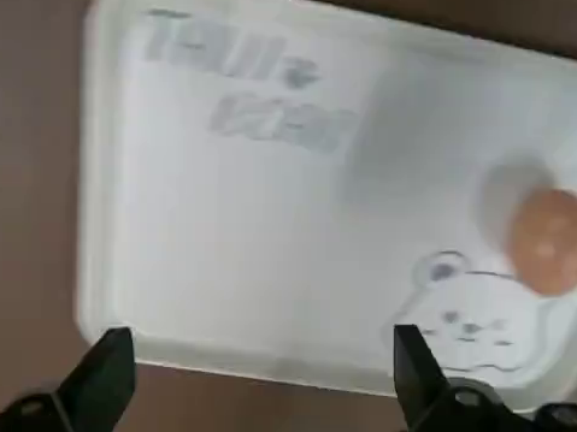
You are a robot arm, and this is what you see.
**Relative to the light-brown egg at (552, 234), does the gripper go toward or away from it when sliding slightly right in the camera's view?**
toward

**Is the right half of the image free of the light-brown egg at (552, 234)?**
no

